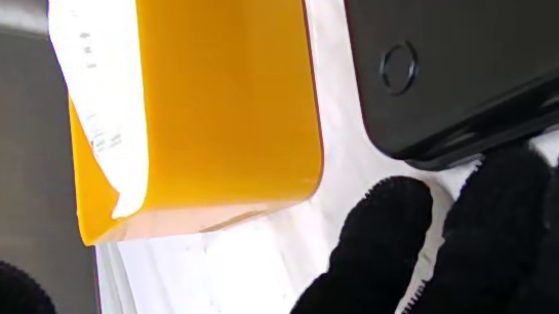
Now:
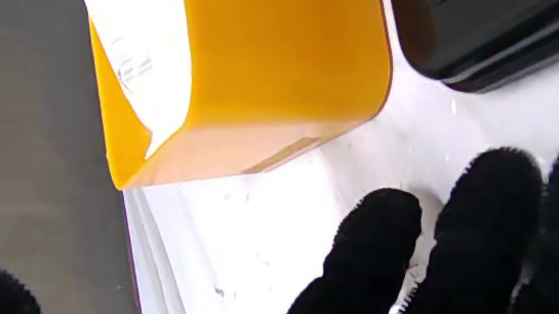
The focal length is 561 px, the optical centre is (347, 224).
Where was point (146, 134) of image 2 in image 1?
[114, 196]
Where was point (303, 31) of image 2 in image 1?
[247, 130]
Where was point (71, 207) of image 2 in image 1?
[42, 241]
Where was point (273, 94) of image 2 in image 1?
[219, 182]
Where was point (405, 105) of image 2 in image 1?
[334, 191]
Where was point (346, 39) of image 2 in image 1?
[284, 135]
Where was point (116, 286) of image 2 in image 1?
out of view
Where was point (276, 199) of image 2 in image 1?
[230, 255]
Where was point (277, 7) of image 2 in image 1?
[225, 112]
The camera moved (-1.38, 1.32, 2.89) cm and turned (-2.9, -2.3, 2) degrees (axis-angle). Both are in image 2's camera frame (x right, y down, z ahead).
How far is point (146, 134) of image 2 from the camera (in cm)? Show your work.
In image 1: (114, 196)
Lens distortion: small
Without the rotation = (114, 196) rotated by (2.9, 2.3, -2) degrees = (138, 176)
Disparity in y = 176 - 134 = 42 px
Pixels from centre = 176 - 224 = -48 px
Depth = (focal length * move down - pixels from centre * move ahead) / disparity = (561 * 1.32 - (-48) * 2.89) / 42 = (740.52 - (-138.72)) / 42 = 879.24 / 42 = 20.9 cm
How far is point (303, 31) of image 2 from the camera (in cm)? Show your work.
In image 1: (247, 130)
Lens distortion: small
Without the rotation = (247, 130) rotated by (2.9, 2.3, -2) degrees = (266, 104)
Disparity in y = 104 - 31 = 73 px
Pixels from centre = 104 - 224 = -120 px
Depth = (focal length * move down - pixels from centre * move ahead) / disparity = (561 * 1.32 - (-120) * 2.89) / 73 = (740.52 - (-346.8)) / 73 = 1087.32 / 73 = 14.9 cm
